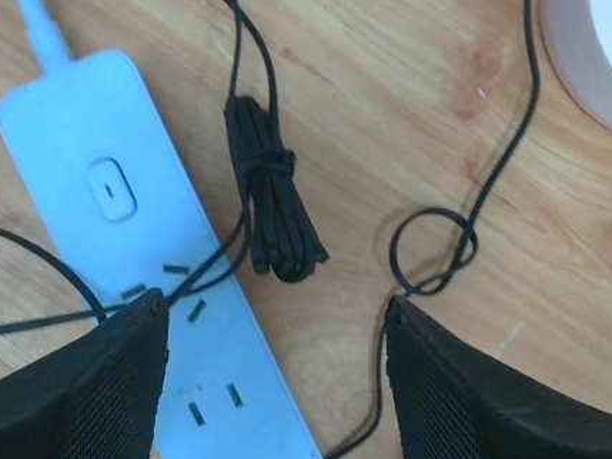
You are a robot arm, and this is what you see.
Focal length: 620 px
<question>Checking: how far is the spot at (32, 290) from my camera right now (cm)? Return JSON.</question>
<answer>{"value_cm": 20.2}</answer>
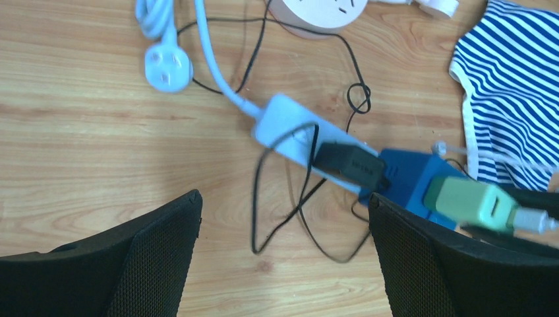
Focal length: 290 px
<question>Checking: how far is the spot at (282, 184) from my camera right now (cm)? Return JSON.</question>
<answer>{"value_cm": 27.3}</answer>
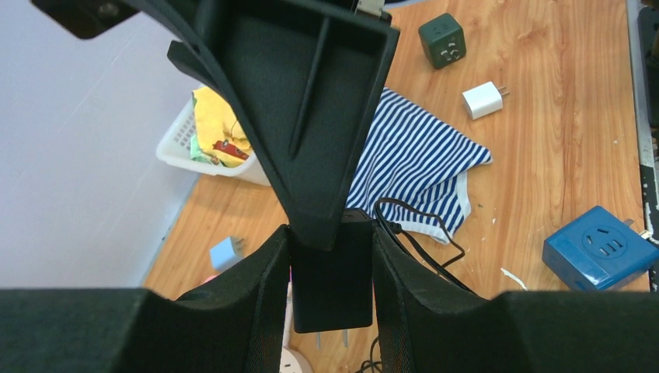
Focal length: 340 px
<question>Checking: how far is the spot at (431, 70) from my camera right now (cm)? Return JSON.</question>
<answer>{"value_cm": 57.3}</answer>
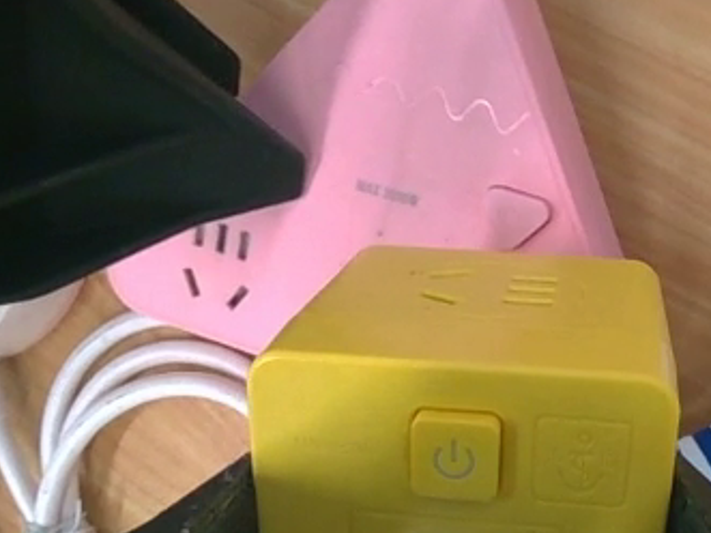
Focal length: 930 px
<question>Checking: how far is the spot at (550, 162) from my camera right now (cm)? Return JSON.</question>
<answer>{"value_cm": 20.7}</answer>
